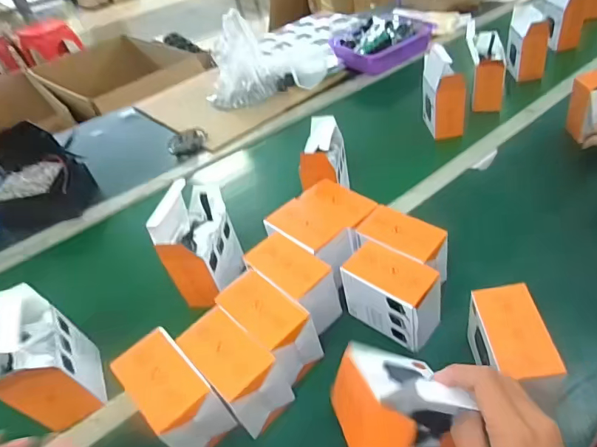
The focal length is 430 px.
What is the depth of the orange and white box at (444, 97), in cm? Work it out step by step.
Edges: (440, 44), (440, 140)
True size ≈ 20.4 cm
Apparent size = 140 - 44 = 96 px
Depth = focal length * true size / apparent size = 430 * 20.4 / 96 = 91.4 cm
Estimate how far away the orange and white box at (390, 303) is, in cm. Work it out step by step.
Edges: (343, 264), (439, 322)
True size ≈ 14.5 cm
Apparent size = sqrt((439 - 343)^2 + (322 - 264)^2) = 112 px
Depth = focal length * true size / apparent size = 430 * 14.5 / 112 = 55.7 cm
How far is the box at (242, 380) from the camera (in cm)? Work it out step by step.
Edges: (201, 316), (279, 415)
True size ≈ 14.6 cm
Apparent size = sqrt((279 - 201)^2 + (415 - 316)^2) = 126 px
Depth = focal length * true size / apparent size = 430 * 14.6 / 126 = 49.8 cm
